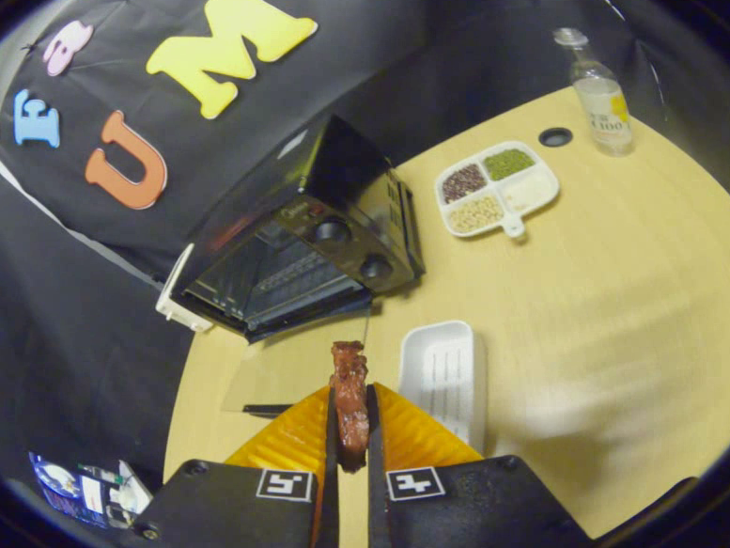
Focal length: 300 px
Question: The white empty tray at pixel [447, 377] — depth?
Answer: roughly 26.0cm

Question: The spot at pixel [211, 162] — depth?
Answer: roughly 61.8cm

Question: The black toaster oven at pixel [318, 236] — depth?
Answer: roughly 27.9cm

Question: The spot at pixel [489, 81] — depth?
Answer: roughly 46.0cm

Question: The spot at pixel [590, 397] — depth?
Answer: roughly 16.9cm

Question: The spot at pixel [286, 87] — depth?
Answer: roughly 49.1cm

